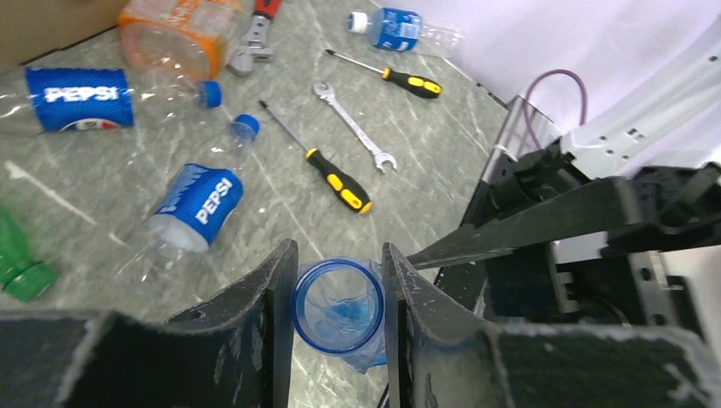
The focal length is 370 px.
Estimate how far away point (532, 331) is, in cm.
3.4
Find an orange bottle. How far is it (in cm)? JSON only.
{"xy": [178, 33], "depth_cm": 39.3}
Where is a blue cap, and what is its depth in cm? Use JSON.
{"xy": [208, 87], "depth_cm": 41.8}
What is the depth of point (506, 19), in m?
0.653
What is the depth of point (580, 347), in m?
0.032
